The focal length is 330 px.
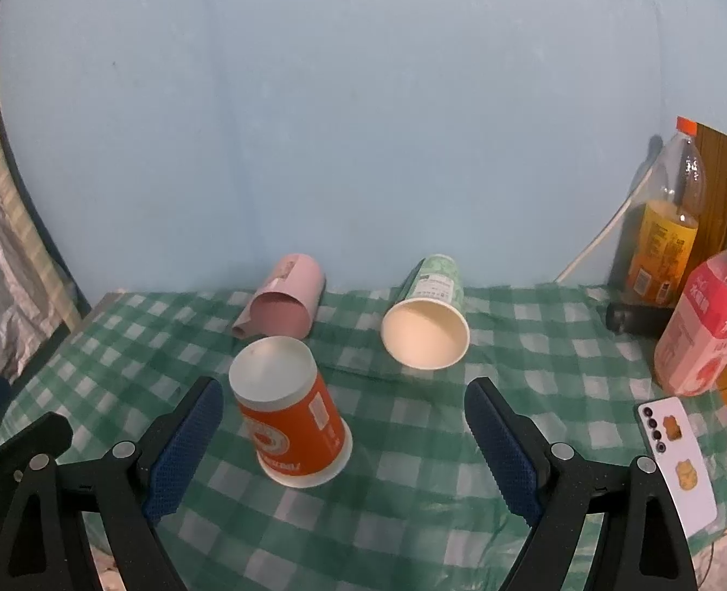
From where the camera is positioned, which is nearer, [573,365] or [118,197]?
[573,365]

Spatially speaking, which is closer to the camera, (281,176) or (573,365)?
(573,365)

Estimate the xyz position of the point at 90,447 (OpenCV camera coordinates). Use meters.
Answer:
(-0.306, 0.175, 0.254)

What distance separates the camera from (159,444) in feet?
0.222

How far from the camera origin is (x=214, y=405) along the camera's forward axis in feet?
0.324

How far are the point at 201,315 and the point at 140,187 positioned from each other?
21.9cm

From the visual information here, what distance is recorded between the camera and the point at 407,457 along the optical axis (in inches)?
10.18

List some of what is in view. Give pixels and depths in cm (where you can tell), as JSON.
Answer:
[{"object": "white phone", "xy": [681, 456]}, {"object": "thin green-and-white checked plastic cloth", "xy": [413, 489], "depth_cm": 23.3}]

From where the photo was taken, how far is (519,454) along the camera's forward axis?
0.072 metres

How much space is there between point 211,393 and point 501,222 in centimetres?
38.6

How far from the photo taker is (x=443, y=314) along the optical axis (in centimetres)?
38.3

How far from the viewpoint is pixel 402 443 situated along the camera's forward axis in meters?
0.271

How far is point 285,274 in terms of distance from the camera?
376 mm

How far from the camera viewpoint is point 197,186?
1.307 feet

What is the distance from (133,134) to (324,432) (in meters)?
0.459

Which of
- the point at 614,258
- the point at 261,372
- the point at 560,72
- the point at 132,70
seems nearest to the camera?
the point at 261,372

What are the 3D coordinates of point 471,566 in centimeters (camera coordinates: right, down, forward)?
(8.1, 19.5, 17.3)

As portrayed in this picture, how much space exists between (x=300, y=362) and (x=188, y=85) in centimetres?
36.5
